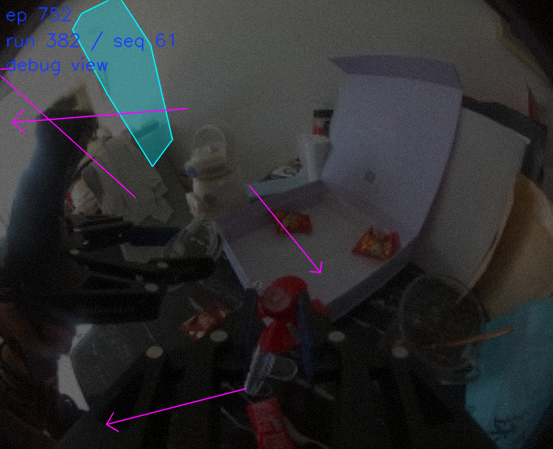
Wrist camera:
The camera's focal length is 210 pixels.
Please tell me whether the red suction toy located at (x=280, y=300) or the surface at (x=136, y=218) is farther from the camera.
The surface at (x=136, y=218) sits farther back.
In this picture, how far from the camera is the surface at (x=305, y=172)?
About 477 mm from the camera.
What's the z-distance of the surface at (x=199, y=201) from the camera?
Somewhere near 315 mm.
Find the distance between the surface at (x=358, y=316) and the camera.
241 mm.
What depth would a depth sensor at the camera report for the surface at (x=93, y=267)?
Estimated at 86 mm.
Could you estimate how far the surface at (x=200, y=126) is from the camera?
Close to 776 mm.
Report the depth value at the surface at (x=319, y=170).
About 396 mm.
